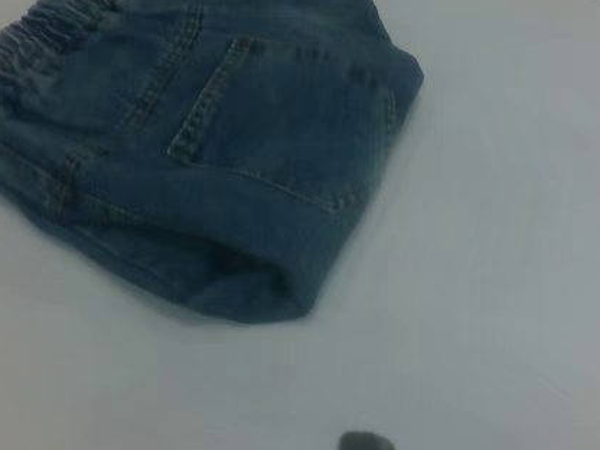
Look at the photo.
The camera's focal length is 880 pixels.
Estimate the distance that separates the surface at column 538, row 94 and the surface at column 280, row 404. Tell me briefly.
Just about 317 mm.

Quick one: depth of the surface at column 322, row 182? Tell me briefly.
Maybe 553 mm.

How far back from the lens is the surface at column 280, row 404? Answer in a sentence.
I'd say 486 mm.

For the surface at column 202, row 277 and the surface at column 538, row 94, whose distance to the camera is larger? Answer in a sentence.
The surface at column 538, row 94 is further.

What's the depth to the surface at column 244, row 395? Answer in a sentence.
That's 489 mm.

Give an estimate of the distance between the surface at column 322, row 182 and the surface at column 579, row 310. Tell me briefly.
approx 174 mm

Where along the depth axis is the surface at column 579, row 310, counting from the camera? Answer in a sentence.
Its depth is about 530 mm.

